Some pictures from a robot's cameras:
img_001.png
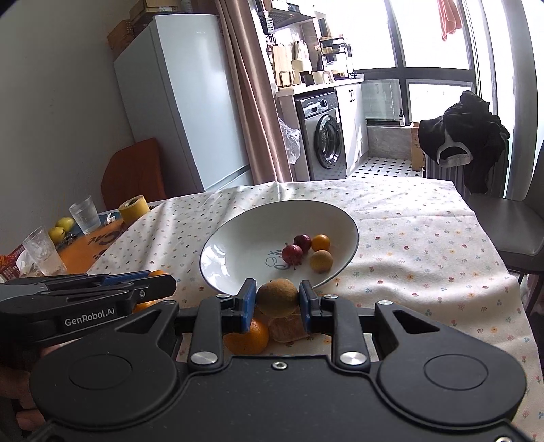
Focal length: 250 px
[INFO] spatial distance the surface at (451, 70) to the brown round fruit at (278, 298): 2790 mm.
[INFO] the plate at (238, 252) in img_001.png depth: 363 mm.
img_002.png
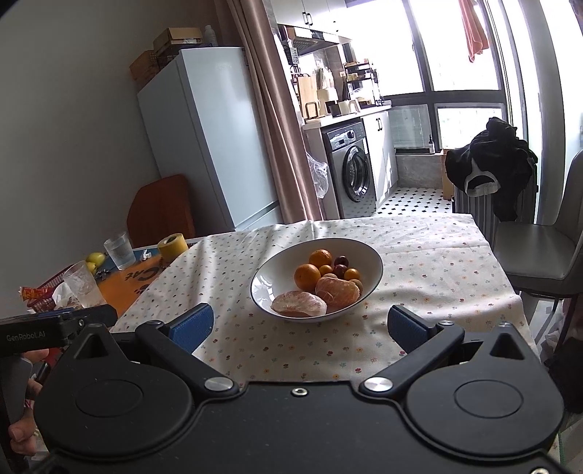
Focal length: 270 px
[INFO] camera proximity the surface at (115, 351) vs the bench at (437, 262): The surface at (115, 351).
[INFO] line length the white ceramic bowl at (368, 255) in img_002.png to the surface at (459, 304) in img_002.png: 170 mm.
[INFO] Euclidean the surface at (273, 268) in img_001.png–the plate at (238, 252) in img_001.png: 65 mm.
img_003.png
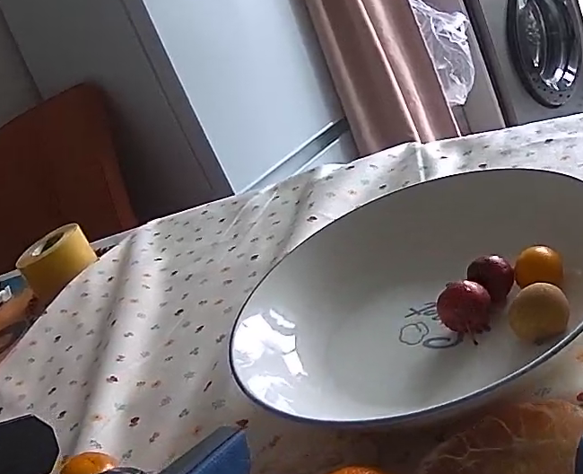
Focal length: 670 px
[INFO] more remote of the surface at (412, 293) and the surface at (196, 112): The surface at (196, 112).
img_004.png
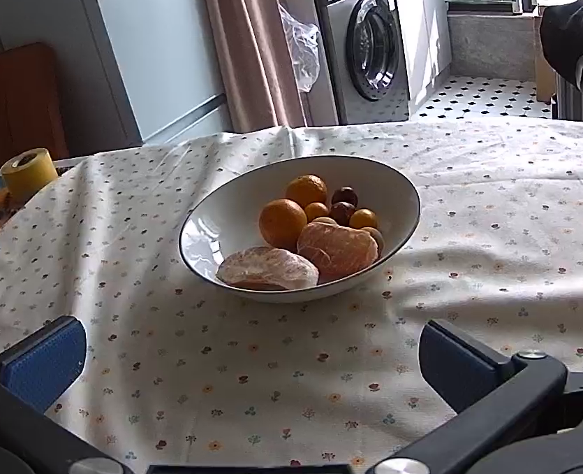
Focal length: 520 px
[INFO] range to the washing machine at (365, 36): 1935 mm.
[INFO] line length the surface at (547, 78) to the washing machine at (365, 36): 1012 mm.
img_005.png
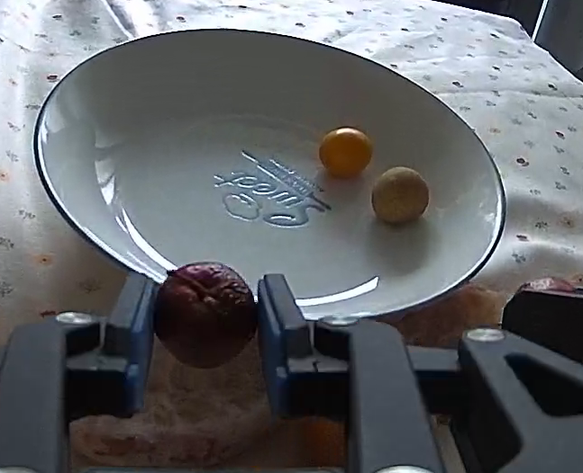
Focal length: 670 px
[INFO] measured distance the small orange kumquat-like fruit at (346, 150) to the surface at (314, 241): 54 mm.
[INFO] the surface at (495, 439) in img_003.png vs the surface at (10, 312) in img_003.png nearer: The surface at (495, 439) in img_003.png.
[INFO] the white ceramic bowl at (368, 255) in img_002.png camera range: 433 mm.
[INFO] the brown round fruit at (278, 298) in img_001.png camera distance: 127 mm.
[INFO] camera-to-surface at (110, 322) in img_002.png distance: 176 mm.
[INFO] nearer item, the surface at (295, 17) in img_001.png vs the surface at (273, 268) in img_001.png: The surface at (273, 268) in img_001.png.
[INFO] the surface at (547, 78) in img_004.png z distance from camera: 2244 mm.
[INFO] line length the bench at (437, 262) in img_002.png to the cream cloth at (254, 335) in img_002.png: 313 mm.
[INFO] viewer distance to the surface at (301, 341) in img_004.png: 371 mm.
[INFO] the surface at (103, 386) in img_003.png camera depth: 421 mm.
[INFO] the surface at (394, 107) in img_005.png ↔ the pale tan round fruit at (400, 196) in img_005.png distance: 68 mm.
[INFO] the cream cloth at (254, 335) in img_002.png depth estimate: 373 mm.
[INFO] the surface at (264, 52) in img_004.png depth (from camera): 1410 mm.
